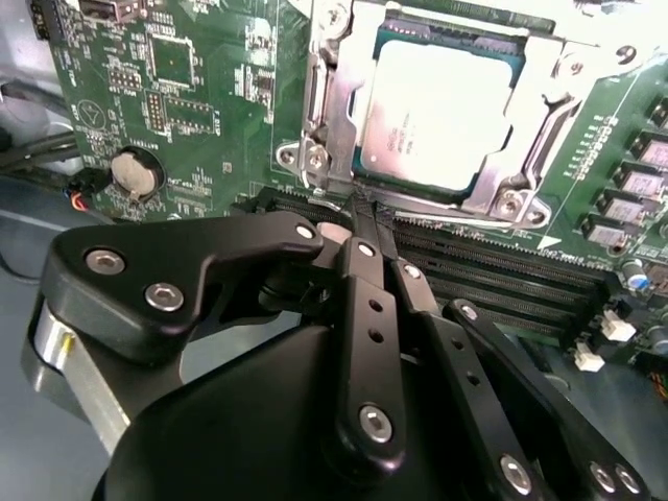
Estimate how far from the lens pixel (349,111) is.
0.135 meters.

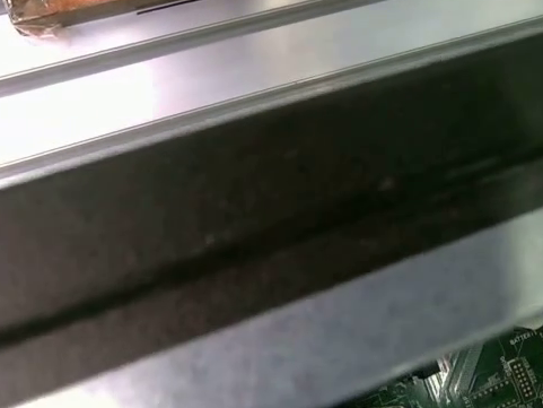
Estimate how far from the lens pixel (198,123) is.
0.207 meters.

